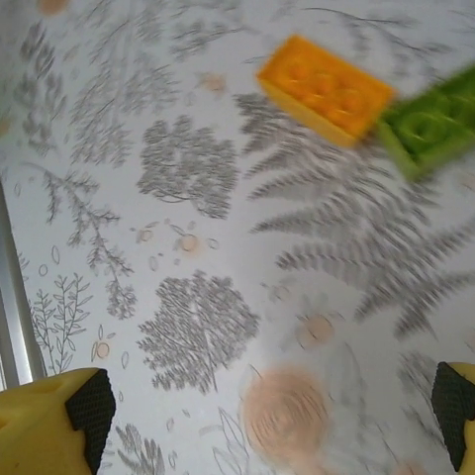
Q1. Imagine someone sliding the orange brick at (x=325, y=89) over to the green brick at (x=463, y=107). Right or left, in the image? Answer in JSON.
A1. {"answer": "right"}

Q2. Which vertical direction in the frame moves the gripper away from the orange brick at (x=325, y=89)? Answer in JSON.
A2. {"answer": "down"}

